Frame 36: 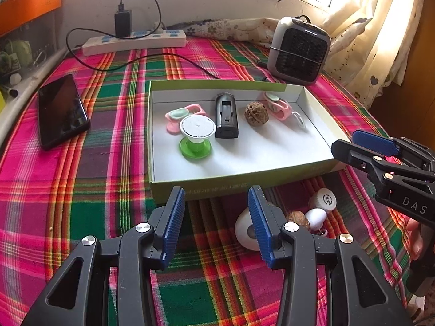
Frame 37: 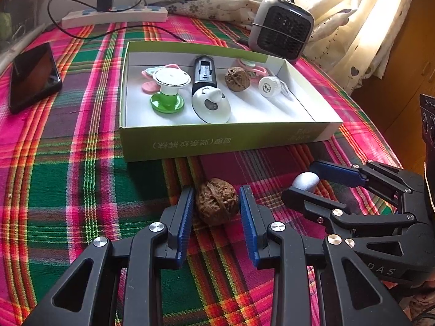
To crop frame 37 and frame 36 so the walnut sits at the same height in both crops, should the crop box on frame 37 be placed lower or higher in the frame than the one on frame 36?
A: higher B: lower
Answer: B
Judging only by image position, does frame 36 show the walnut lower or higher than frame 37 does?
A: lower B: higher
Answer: B
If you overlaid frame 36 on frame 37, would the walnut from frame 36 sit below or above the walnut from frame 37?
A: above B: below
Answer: A
